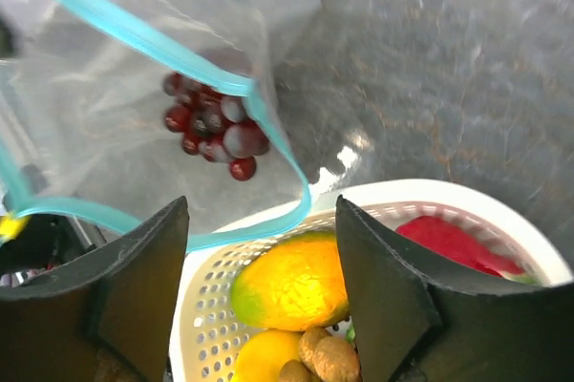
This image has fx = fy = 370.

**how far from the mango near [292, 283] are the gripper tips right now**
Distance is 11.8 centimeters.

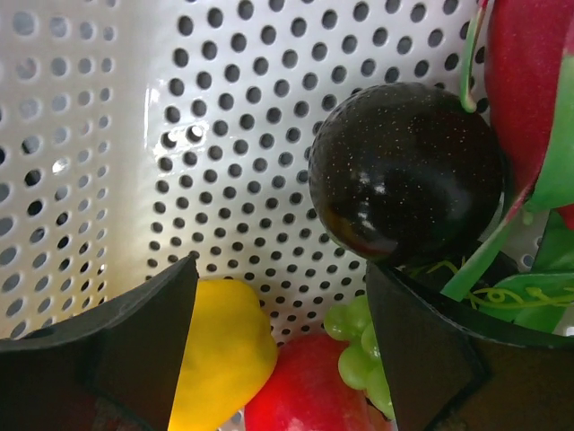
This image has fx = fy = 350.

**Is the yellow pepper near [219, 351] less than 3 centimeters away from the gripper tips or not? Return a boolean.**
False

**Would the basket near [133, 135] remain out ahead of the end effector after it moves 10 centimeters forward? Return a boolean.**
False

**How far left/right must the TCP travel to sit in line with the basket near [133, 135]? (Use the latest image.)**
I'd say 6.6 centimeters to the left.

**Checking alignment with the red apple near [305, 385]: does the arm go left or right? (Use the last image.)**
My answer: right.

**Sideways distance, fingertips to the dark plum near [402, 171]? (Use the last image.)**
I'd say 3.9 centimeters to the right.

